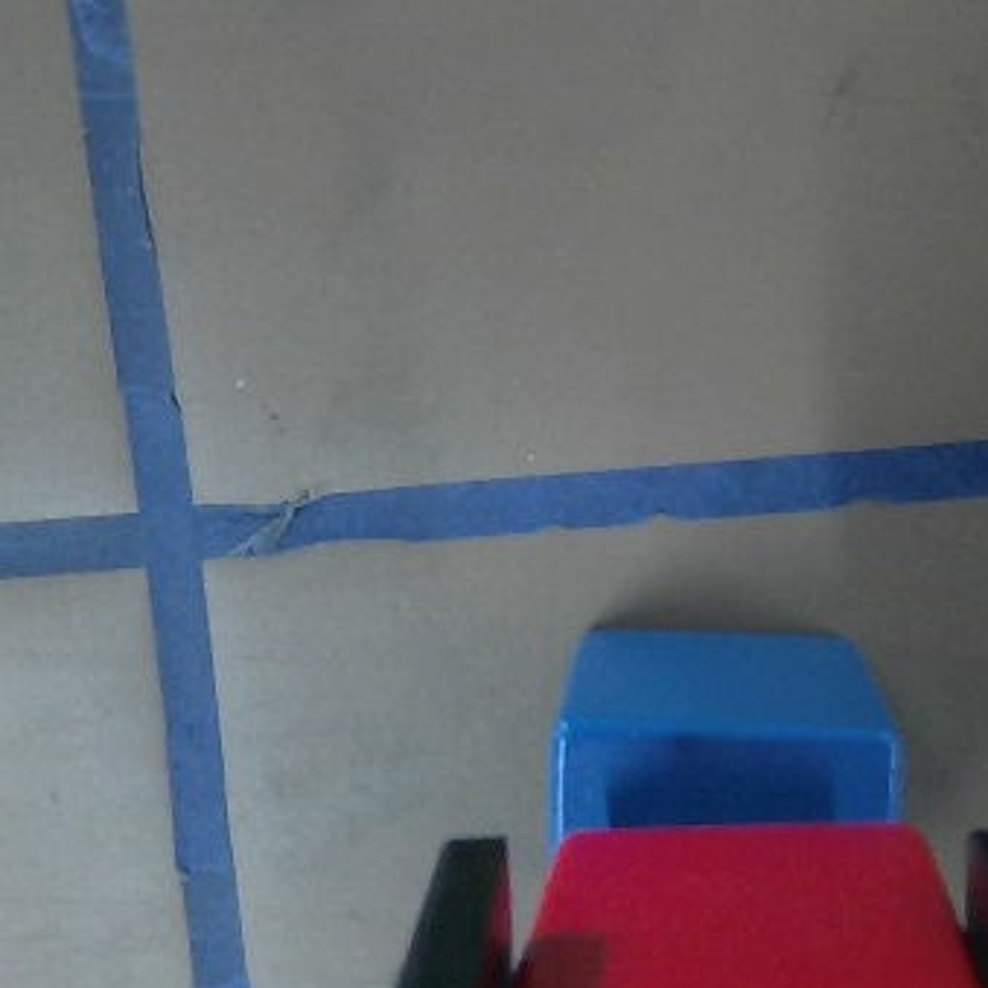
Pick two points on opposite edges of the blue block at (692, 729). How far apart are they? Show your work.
True span ≈ 4.9 cm
Opposite edges: (551, 743), (888, 712)
Span in the image = √((888 − 551)² + (743 − 712)²) = 338 px
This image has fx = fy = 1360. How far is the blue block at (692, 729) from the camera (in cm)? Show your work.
Depth = focal length × true span / span in the image = 1360 × 4.9 / 338 = 19.7 cm
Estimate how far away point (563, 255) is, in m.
0.23
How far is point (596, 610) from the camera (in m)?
0.24
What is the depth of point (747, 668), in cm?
21.7
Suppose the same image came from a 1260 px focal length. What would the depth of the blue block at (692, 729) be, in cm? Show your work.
Depth = focal length × true span / span in the image = 1260 × 4.9 / 338 = 18.3 cm
